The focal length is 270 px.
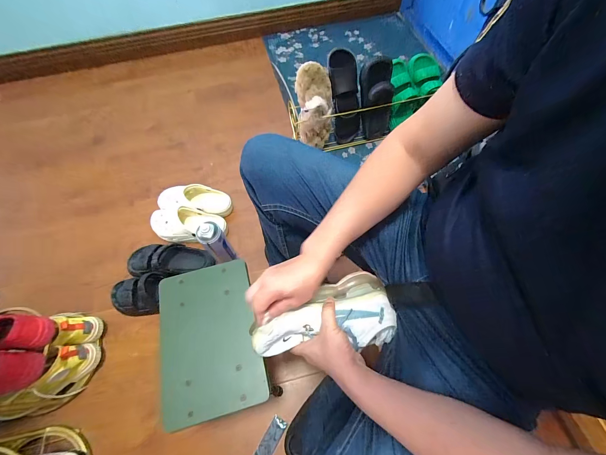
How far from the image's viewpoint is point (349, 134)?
3.611 feet

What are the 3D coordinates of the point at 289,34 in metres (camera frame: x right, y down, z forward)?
(-0.076, -1.076, 1.527)

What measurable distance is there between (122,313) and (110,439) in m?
0.32

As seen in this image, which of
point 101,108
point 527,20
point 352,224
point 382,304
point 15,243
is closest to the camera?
point 527,20

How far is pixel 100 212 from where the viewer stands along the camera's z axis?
1.01 m

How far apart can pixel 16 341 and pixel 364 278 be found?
762mm

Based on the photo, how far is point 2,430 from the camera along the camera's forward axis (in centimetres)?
68.0

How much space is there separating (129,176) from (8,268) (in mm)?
482

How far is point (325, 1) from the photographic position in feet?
4.82

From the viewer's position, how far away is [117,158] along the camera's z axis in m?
1.15

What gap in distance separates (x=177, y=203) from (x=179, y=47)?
1107 millimetres

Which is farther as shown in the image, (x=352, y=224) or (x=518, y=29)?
(x=352, y=224)

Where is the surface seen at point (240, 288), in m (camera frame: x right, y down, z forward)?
(-0.147, 0.142, 0.636)

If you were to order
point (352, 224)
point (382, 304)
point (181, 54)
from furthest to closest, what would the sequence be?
point (181, 54)
point (382, 304)
point (352, 224)

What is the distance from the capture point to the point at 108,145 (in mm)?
1179

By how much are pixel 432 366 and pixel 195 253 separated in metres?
0.75

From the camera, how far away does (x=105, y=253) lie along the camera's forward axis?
94.7cm

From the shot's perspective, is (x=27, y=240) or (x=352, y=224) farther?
(x=27, y=240)

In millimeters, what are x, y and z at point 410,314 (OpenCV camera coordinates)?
(176, 143, 447)

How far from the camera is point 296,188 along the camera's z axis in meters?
0.51

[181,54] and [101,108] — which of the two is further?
[181,54]

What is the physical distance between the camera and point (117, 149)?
117.2 cm

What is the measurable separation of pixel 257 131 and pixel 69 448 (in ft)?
3.97
